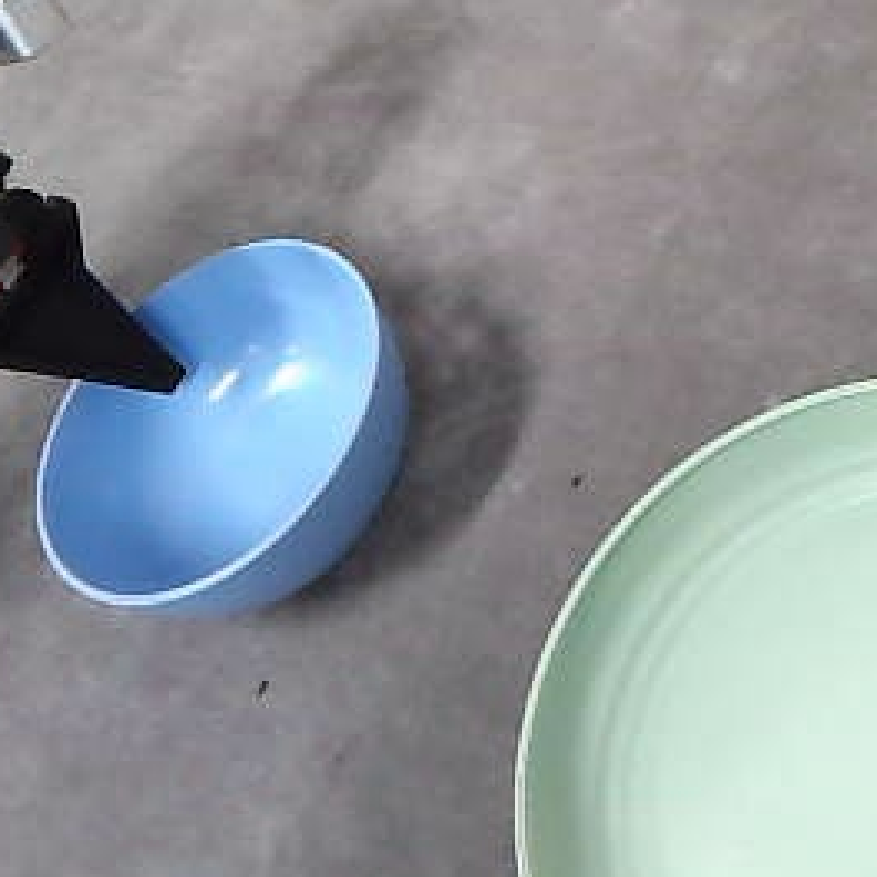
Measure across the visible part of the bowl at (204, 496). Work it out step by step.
Physical size ≈ 13.0 cm
Opposite edges: (102, 598), (364, 281)
Size in pixels = √((364 - 102)² + (598 - 281)²) = 411 px
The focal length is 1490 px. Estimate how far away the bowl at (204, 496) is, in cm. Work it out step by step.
Depth = focal length · physical size / size in pixels = 1490 · 13.0 / 411 = 47.1 cm
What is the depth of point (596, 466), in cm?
46.8
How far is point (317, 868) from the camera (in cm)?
43.3
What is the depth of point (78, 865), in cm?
47.6
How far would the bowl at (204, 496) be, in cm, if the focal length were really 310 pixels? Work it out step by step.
Depth = focal length · physical size / size in pixels = 310 · 13.0 / 411 = 9.8 cm
